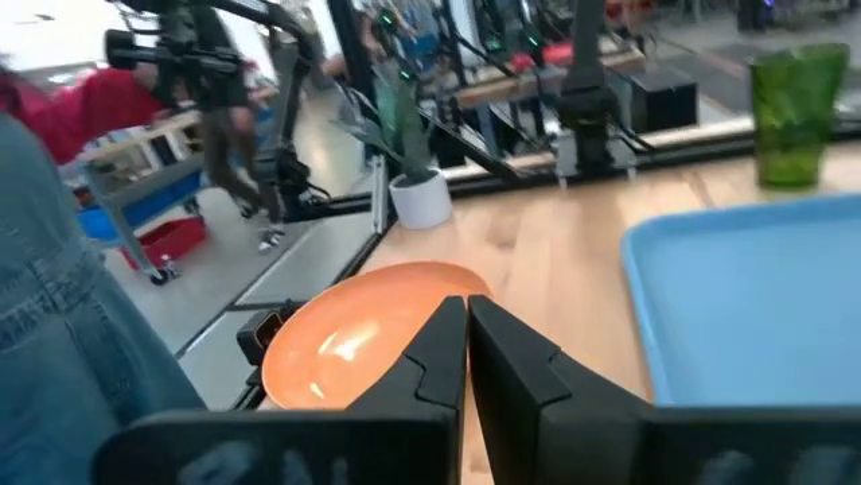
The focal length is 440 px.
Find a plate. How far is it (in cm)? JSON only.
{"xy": [342, 338], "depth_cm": 50.0}
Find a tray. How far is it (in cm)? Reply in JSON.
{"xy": [745, 274], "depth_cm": 41.9}
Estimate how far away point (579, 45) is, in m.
0.687
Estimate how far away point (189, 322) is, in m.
2.800
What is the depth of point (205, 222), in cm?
449.5
